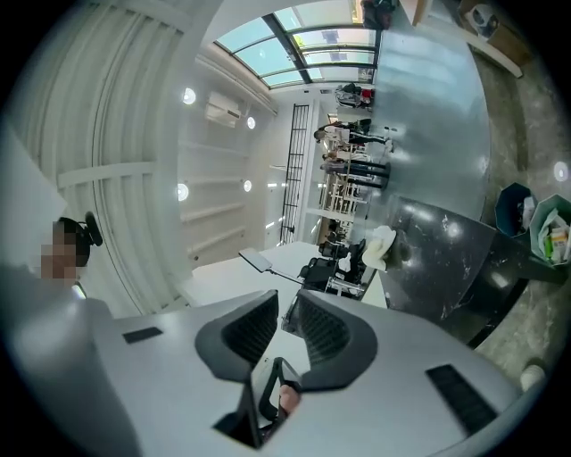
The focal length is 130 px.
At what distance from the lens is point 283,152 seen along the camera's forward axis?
5.907m

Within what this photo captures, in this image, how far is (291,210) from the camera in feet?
21.664

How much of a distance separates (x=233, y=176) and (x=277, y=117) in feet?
11.660

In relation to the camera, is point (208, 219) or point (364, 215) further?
point (208, 219)

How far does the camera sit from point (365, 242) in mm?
2962

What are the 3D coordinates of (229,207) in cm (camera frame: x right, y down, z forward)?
(-271.0, -83.3, 604.3)

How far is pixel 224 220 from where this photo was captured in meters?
6.033

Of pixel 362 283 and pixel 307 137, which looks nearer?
pixel 362 283

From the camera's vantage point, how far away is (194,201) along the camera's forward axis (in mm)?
4567

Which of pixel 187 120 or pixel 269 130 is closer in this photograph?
pixel 187 120

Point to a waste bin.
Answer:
(552, 235)

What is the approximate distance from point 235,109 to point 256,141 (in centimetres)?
185.0

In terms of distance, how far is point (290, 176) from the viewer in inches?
242.30

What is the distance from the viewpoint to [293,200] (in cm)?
644.2

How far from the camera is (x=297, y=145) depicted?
5601mm

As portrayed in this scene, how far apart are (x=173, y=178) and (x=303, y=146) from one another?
220.28 inches

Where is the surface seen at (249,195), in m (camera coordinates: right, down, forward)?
(-1.869, -1.452, 6.455)

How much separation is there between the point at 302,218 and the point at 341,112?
5.078 metres
